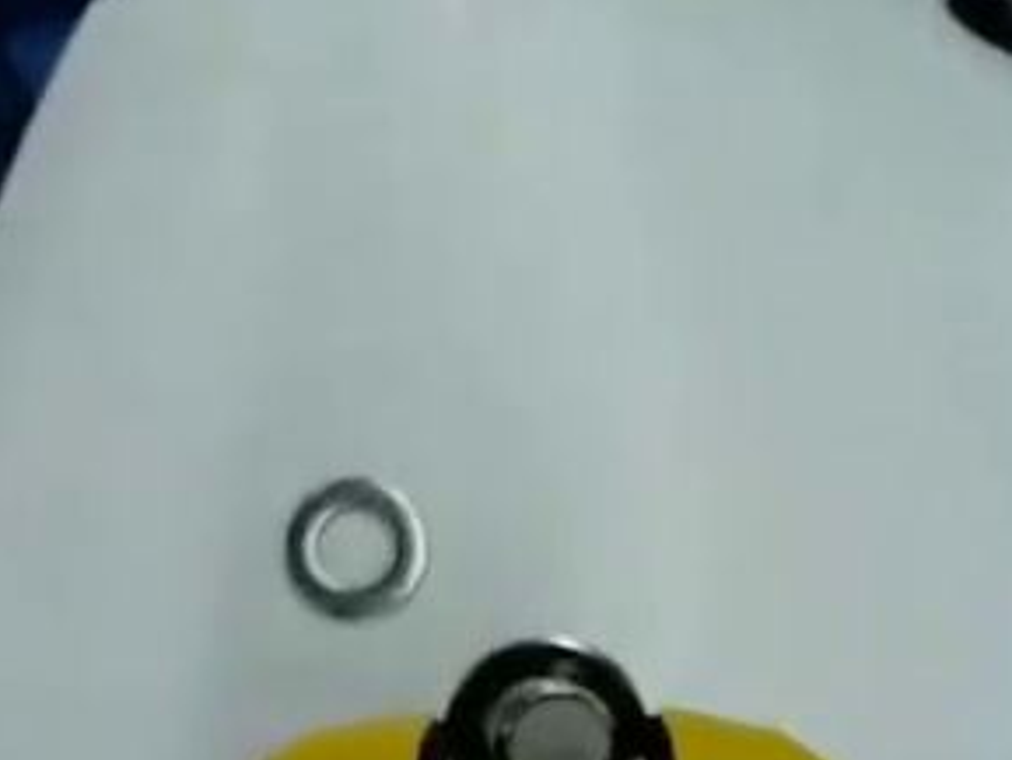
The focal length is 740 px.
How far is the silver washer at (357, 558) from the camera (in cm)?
19.0
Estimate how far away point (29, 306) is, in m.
0.208
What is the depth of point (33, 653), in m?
0.166
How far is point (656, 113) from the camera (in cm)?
25.0
